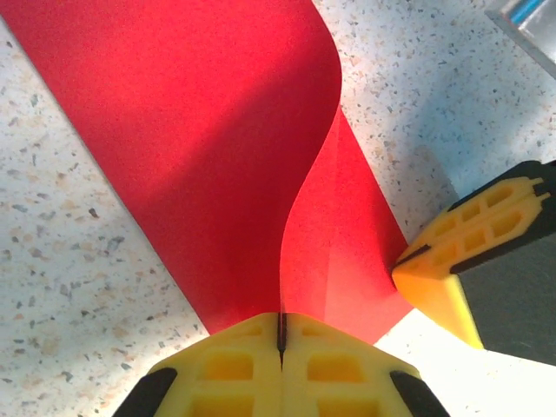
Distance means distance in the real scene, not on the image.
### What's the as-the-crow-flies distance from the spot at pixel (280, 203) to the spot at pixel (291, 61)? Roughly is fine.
roughly 2 inches

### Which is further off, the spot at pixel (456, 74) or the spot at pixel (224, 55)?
The spot at pixel (456, 74), by depth.

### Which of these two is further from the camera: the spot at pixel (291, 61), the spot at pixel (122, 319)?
The spot at pixel (291, 61) sits farther back.

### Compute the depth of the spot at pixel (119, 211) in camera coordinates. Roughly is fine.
Approximately 4 inches.

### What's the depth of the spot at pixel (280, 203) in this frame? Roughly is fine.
Somewhere near 5 inches.

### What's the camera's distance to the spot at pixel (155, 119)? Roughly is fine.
It's about 5 inches away.

